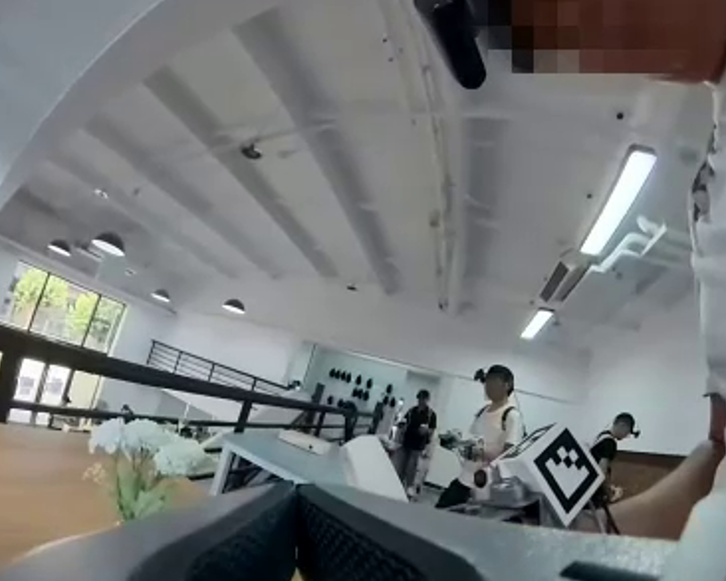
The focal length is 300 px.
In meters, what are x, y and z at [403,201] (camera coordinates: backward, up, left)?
(-3.952, 1.147, -0.537)

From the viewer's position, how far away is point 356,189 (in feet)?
12.845

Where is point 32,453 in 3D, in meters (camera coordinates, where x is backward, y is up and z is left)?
(-0.384, -0.386, 0.804)

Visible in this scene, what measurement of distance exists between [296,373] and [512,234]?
14.943ft

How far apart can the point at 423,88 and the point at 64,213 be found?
294.41 inches

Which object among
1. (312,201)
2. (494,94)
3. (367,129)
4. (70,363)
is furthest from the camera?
(312,201)

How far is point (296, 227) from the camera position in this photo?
17.133ft

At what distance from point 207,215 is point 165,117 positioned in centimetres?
210.4

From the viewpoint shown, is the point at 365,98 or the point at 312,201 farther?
the point at 312,201

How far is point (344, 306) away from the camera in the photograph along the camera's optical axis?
633.8 cm

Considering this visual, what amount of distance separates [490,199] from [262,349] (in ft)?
16.225

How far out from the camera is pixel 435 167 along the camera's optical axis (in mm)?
2799

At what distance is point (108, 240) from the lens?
3.220 metres

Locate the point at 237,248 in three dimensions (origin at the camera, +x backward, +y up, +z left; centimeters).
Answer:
(-571.6, 90.5, 249.3)

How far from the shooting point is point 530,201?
3104 millimetres

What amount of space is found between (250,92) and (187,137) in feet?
4.233

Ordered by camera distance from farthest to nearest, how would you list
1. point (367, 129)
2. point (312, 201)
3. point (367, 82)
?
point (312, 201) → point (367, 129) → point (367, 82)

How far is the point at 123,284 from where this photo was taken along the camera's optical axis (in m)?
5.723

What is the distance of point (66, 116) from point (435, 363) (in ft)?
19.945

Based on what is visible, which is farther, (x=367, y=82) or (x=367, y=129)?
(x=367, y=129)

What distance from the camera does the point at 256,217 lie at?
5.037 m

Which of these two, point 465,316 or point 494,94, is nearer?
point 494,94

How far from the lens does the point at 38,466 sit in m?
0.356
